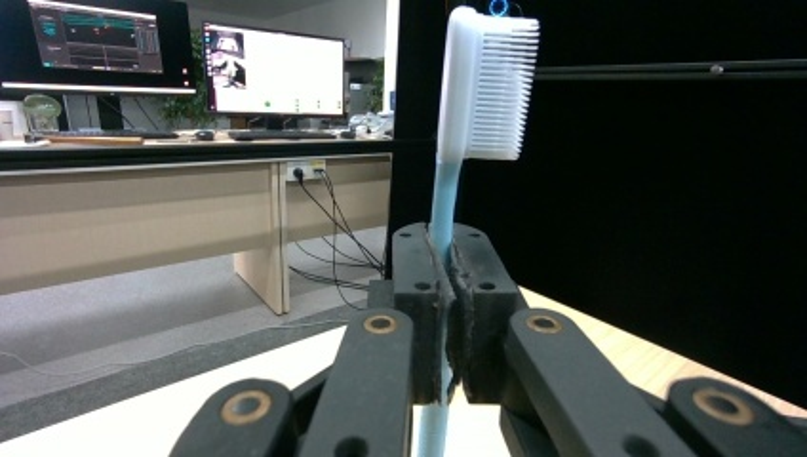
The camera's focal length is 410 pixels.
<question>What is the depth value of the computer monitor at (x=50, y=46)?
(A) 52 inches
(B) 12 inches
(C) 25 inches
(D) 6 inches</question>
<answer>(A) 52 inches</answer>
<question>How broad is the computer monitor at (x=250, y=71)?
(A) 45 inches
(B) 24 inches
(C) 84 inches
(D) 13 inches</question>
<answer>(D) 13 inches</answer>
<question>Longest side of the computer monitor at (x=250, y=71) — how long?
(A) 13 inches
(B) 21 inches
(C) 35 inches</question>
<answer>(B) 21 inches</answer>
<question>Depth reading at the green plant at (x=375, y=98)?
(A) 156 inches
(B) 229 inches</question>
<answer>(A) 156 inches</answer>
